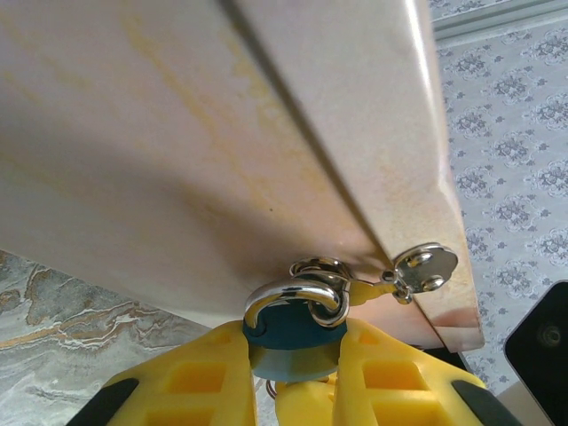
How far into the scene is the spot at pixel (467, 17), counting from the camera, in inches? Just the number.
25.6

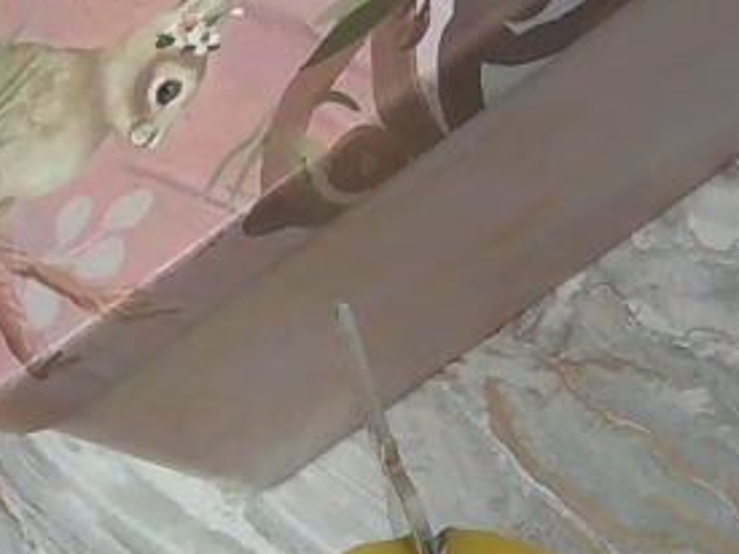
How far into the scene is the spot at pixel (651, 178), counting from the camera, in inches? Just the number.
7.8

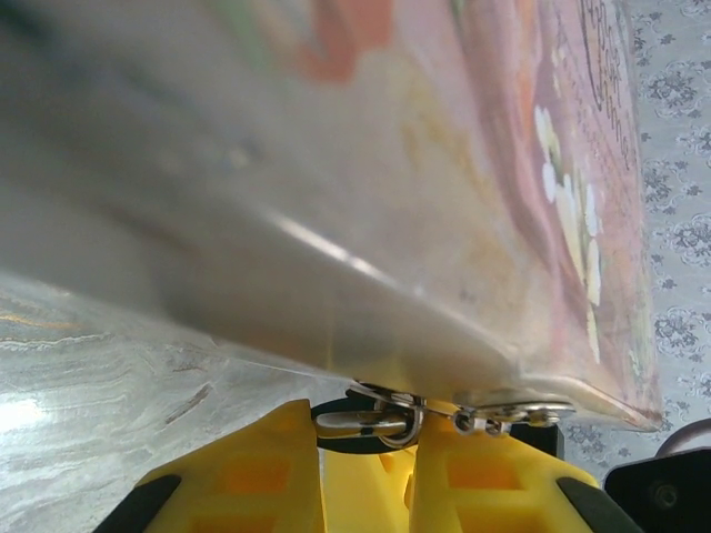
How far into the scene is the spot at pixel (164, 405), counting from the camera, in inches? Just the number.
7.0

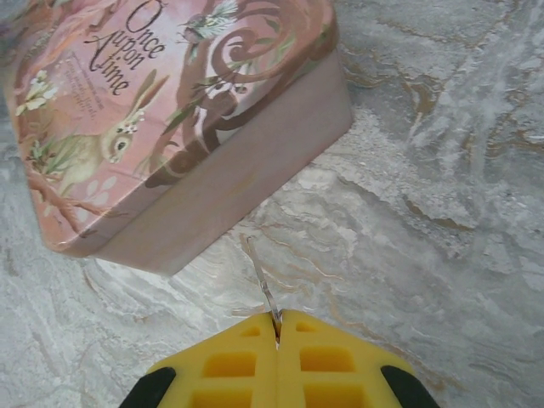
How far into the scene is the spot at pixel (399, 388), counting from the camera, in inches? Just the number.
2.2

